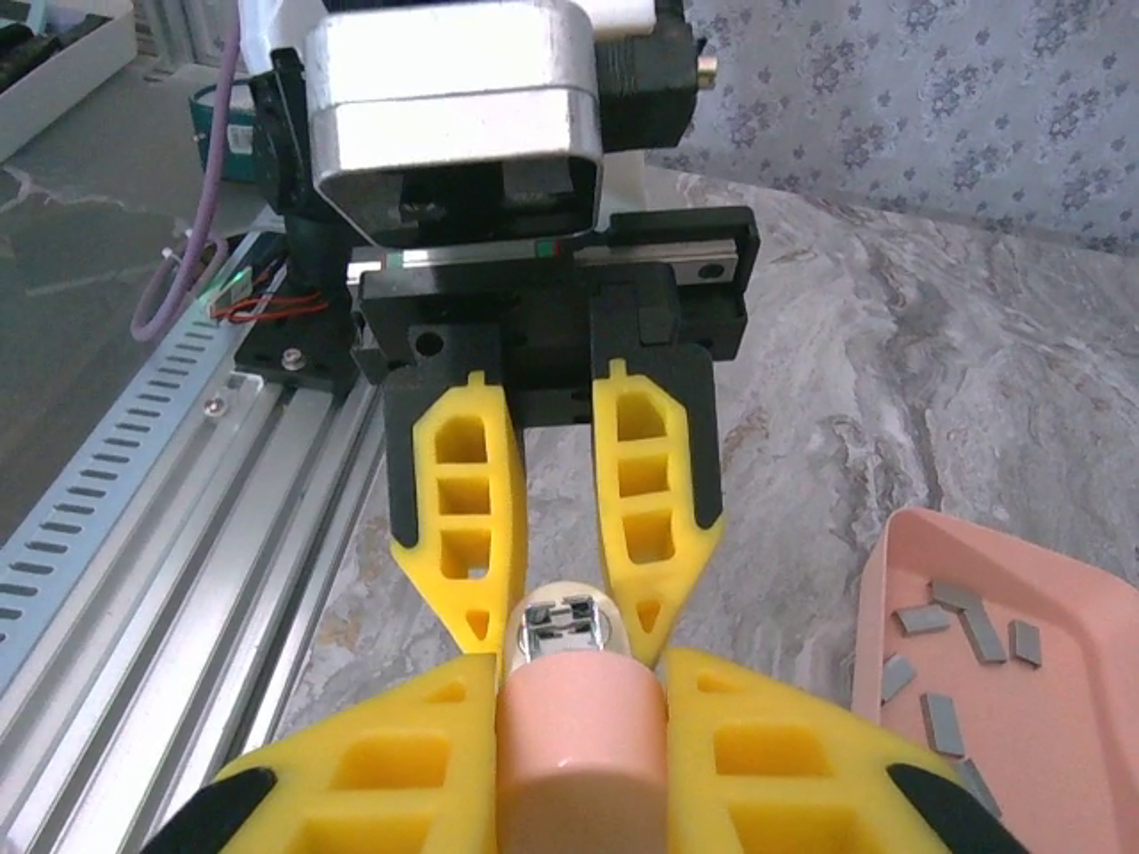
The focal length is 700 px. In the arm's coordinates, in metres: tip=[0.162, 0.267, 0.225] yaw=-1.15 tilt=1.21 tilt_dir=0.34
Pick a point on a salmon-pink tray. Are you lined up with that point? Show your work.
Salmon-pink tray: at (1086, 712)
Going straight down, the gripper lands at: (579, 690)
Offset right in the image ~ 0.287 m
Offset up in the image ~ 0.088 m (measured parallel to the ground, though from here the point appears below the landing spot)
Image right, in the arm's axes = (cos(yaw), sin(yaw)) = (cos(-1.15), sin(-1.15)) = (0.408, -0.913)
Image up, in the arm's axes = (-sin(yaw), cos(yaw)) = (0.913, 0.408)
Move = offset right * image right + offset up * image up = 0.287 * (0.408, -0.913) + 0.088 * (0.913, 0.408) = (0.197, -0.226) m
Target = tip + move = (0.162, 0.267) + (0.197, -0.226) = (0.359, 0.041) m
Distance to move = sqrt(0.197**2 + (-0.226)**2) = 0.300 m
Lined up (within 0.02 m)? 0.300 >= 0.02, so no
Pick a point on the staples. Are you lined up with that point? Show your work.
Staples: at (899, 676)
Going straight down, the gripper lands at: (579, 690)
Offset right in the image ~ 0.193 m
Offset up in the image ~ 0.100 m
Image right, in the arm's axes = (cos(yaw), sin(yaw)) = (cos(-1.15), sin(-1.15)) = (0.408, -0.913)
Image up, in the arm's axes = (-sin(yaw), cos(yaw)) = (0.913, 0.408)
Move = offset right * image right + offset up * image up = 0.193 * (0.408, -0.913) + 0.100 * (0.913, 0.408) = (0.170, -0.135) m
Target = tip + move = (0.162, 0.267) + (0.170, -0.135) = (0.332, 0.132) m
Distance to move = sqrt(0.170**2 + (-0.135)**2) = 0.217 m
Lined up (within 0.02 m)? 0.217 >= 0.02, so no
